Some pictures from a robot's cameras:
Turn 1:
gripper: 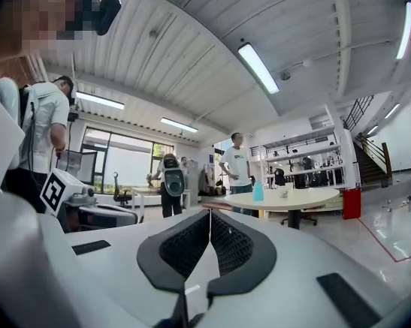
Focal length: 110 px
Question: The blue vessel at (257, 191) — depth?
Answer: ~0.77 metres

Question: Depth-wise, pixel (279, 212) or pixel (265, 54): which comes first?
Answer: pixel (265, 54)

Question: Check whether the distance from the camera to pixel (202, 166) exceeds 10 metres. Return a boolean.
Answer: false

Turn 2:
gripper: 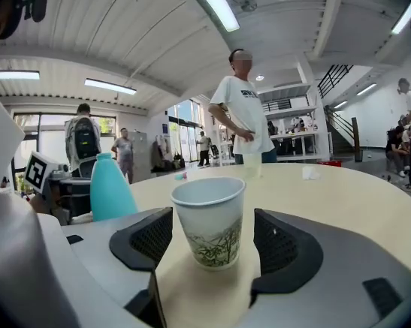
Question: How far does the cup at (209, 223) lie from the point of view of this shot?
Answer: ~0.09 metres

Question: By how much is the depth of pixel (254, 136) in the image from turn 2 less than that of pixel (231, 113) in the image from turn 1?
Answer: 2.31 metres

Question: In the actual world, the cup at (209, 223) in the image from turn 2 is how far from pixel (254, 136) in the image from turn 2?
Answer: ~0.87 metres

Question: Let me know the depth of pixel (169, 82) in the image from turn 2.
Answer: ~2.57 metres

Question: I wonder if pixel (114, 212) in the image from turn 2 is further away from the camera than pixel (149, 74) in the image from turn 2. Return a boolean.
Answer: false

